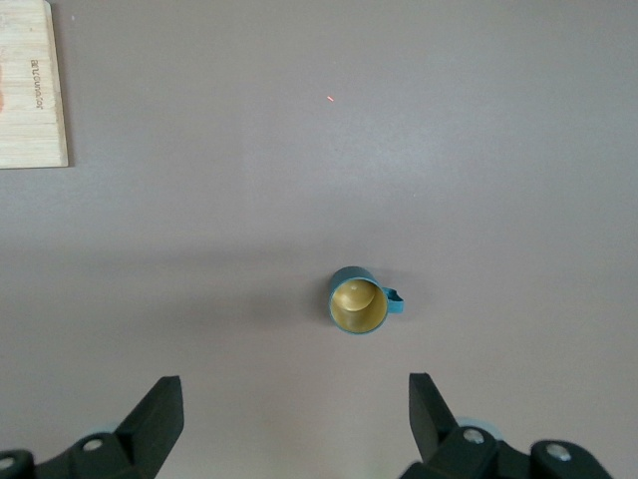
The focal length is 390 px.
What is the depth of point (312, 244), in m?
0.609
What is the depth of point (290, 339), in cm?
63.1
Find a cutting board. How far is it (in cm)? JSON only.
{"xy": [32, 119], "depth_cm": 56.8}
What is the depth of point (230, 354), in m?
0.635
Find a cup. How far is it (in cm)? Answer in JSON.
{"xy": [360, 304], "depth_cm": 61.4}
